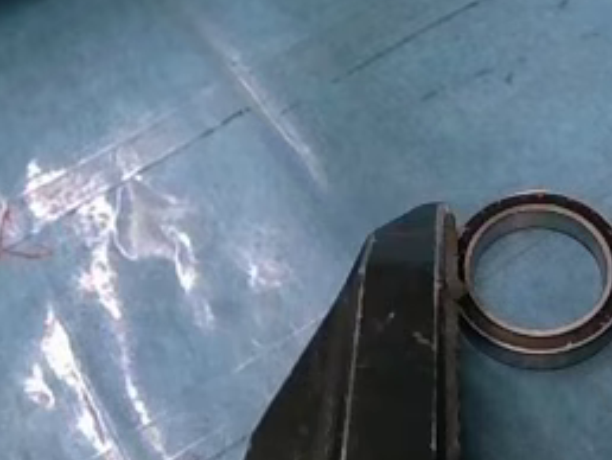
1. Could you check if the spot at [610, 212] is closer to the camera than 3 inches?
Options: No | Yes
No
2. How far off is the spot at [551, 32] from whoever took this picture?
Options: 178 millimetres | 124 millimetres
124 millimetres
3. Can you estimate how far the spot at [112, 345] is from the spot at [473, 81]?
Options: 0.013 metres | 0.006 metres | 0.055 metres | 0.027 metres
0.055 metres
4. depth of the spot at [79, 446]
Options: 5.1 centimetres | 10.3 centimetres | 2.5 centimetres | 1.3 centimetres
10.3 centimetres
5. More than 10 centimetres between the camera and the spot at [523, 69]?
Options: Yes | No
Yes
